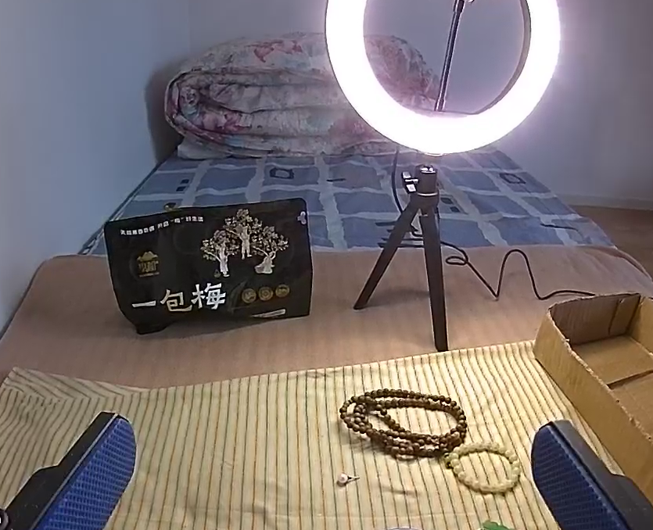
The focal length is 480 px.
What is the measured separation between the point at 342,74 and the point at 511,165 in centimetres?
104.7

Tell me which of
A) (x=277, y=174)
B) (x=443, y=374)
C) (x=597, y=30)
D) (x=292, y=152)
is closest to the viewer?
(x=443, y=374)

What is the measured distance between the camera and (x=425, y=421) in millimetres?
435

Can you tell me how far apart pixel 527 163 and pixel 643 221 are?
621 mm

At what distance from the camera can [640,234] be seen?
5.536 feet

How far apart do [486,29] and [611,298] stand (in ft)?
4.786

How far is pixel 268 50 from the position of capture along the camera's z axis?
1162 mm

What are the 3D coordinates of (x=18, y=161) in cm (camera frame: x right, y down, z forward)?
(-45.0, -15.6, 59.1)

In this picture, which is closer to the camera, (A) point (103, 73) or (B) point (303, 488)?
(B) point (303, 488)

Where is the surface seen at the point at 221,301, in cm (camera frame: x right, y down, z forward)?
(-12.0, 4.1, 54.2)

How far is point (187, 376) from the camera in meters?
0.491

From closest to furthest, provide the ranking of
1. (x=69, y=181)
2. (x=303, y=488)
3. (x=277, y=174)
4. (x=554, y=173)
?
(x=303, y=488) → (x=69, y=181) → (x=277, y=174) → (x=554, y=173)

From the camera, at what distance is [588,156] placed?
183.8 cm

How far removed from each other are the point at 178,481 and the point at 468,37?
1757 mm

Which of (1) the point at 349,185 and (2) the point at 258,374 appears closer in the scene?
(2) the point at 258,374

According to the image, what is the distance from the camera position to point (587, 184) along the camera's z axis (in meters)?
1.901

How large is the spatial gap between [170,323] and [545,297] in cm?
50.7

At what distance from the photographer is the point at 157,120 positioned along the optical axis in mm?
1267

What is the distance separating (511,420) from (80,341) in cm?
49.8

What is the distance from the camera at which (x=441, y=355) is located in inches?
20.35

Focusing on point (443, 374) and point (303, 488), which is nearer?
point (303, 488)

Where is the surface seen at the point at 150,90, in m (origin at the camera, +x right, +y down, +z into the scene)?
(-0.475, -0.476, 1.187)

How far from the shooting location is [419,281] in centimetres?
68.1
